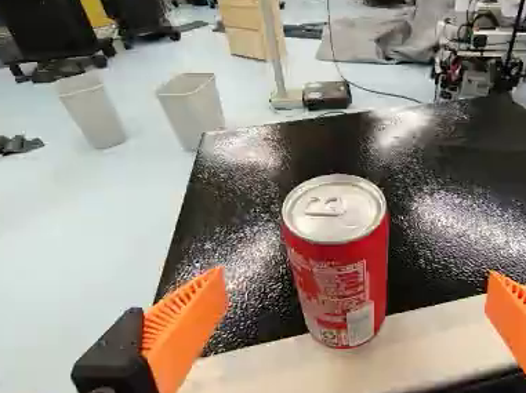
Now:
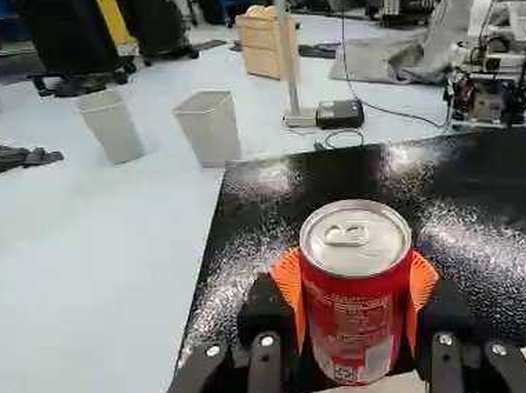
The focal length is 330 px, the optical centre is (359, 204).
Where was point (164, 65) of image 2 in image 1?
[145, 47]
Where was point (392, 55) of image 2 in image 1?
[380, 34]
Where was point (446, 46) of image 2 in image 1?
[433, 23]
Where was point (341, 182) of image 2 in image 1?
[320, 150]
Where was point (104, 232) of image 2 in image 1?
[90, 218]
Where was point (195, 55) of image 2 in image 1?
[176, 37]
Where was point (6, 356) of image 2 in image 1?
out of view
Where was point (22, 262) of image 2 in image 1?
[8, 251]
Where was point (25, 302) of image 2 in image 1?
[13, 290]
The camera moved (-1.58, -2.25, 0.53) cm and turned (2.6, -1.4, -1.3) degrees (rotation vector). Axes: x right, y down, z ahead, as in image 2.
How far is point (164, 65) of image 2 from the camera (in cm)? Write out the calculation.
Same point in image 1: (145, 47)
Lens distortion: small
With the camera's turn undone = (145, 47) rotated by (-2.6, 1.4, 1.3) degrees = (164, 63)
Disparity in y = 63 - 65 = -2 px, too small to triangulate
Depth ≈ 407.0 cm
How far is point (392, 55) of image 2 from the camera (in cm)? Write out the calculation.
Same point in image 1: (380, 34)
Lens distortion: small
With the camera's turn undone = (380, 34) rotated by (-2.6, 1.4, 1.3) degrees = (391, 53)
Disparity in y = 53 - 55 = -2 px, too small to triangulate
Depth ≈ 346.8 cm
